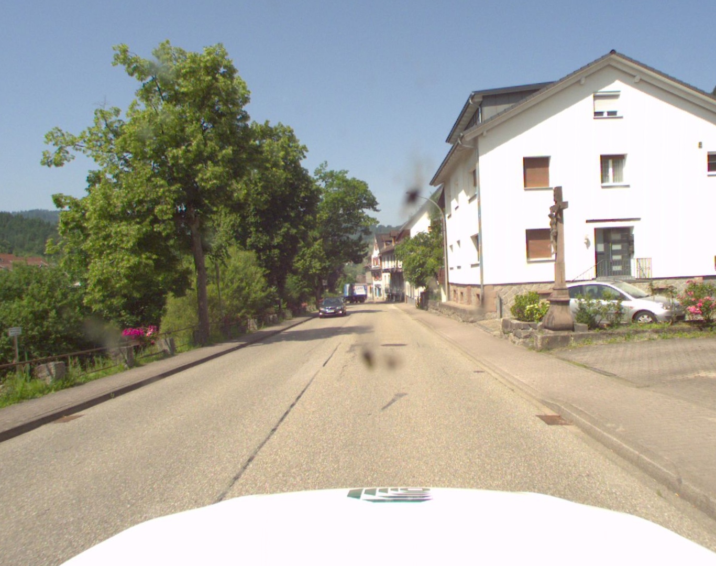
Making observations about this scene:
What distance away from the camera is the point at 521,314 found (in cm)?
1447

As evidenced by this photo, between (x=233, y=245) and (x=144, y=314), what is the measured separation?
448 inches

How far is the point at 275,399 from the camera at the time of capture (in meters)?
7.86

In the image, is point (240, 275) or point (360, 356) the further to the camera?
point (240, 275)

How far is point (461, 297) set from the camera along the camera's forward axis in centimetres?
2652

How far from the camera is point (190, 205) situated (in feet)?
60.1

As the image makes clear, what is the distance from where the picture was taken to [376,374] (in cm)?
990

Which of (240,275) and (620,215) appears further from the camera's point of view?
(240,275)

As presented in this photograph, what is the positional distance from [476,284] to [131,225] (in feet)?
46.5

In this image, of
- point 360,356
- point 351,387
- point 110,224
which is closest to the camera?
point 351,387

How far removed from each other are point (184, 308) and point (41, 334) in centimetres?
1085

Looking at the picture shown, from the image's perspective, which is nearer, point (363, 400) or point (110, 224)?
point (363, 400)

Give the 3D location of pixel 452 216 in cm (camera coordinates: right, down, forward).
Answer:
(523, -360, 2774)

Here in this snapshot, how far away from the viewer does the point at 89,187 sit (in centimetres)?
1832

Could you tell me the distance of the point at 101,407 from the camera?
27.3 feet

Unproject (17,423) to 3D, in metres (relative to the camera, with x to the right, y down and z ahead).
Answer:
(-4.52, 1.84, 6.93)

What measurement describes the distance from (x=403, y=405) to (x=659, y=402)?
10.5 feet

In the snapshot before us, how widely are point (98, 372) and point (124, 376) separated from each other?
3.92 feet

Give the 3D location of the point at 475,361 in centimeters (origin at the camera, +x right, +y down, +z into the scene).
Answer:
(267, 177, 1139)

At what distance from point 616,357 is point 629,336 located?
2.21 m

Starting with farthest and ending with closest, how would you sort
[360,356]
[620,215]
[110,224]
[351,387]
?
[620,215]
[110,224]
[360,356]
[351,387]

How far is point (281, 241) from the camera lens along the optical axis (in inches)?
1365

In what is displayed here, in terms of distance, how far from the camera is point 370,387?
855 centimetres
